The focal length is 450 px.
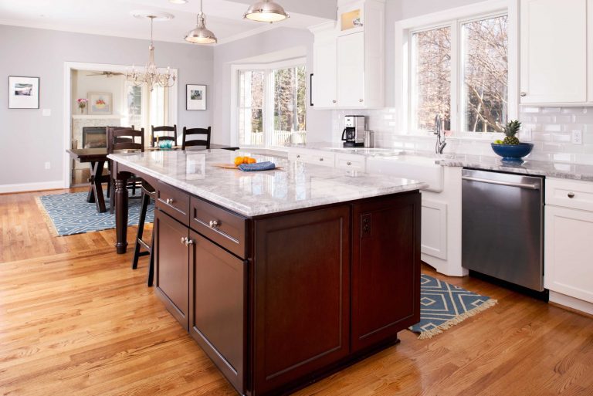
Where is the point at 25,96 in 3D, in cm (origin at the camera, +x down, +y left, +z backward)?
(-161, 429, -717)

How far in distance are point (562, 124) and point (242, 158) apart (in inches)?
95.2

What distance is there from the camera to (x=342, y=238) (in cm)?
205

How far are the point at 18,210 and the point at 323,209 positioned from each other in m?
5.49

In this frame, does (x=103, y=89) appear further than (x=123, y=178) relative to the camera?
Yes

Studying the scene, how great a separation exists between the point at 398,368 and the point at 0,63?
751 centimetres

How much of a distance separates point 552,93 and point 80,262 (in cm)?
389

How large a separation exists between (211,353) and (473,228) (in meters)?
2.16

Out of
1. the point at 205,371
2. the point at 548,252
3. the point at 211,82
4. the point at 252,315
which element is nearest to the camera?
the point at 252,315

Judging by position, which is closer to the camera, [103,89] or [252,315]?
[252,315]

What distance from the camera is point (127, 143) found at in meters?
5.73

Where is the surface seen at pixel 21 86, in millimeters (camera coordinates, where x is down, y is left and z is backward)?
(-1747, 4325, -7121)

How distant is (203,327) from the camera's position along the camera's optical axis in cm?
222

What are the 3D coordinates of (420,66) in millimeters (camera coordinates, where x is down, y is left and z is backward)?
(-1365, -1282, -4688)

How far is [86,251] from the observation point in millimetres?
4164

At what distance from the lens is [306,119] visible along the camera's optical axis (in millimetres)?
6344

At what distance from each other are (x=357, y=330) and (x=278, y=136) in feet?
20.1

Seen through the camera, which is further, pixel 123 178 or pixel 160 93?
pixel 160 93

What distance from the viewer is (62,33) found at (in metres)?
7.36

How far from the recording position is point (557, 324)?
2697 mm

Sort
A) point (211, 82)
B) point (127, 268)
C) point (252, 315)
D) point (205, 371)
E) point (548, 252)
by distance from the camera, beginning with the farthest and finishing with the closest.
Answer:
point (211, 82) > point (127, 268) > point (548, 252) > point (205, 371) > point (252, 315)

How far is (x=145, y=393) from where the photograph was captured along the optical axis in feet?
6.59

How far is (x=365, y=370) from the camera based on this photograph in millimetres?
2205
